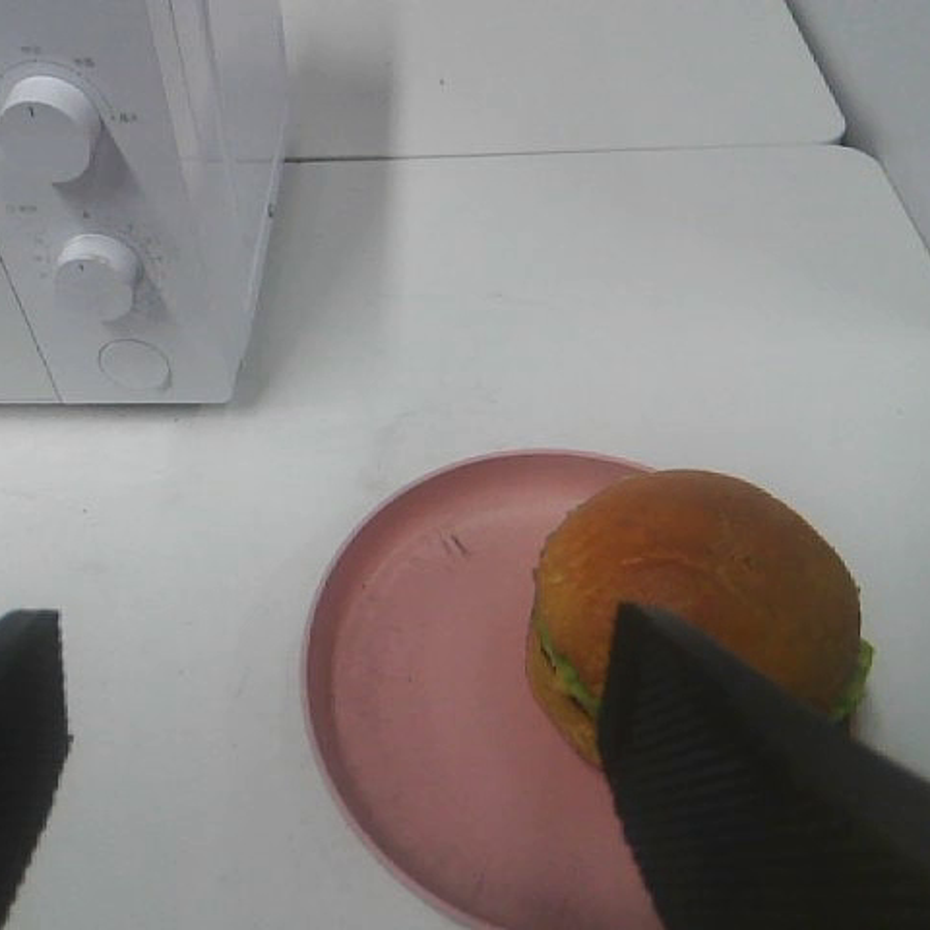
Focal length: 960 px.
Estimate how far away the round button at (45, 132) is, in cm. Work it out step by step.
Physical size ≈ 3.7 cm
Endpoints: (32, 172), (63, 81)
Size in pixels = √((63 - 32)² + (172 - 81)²) = 96 px
Depth = focal length · physical size / size in pixels = 960 · 3.7 / 96 = 37.0 cm
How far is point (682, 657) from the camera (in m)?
0.101
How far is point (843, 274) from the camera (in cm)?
57.0
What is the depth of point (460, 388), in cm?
52.8
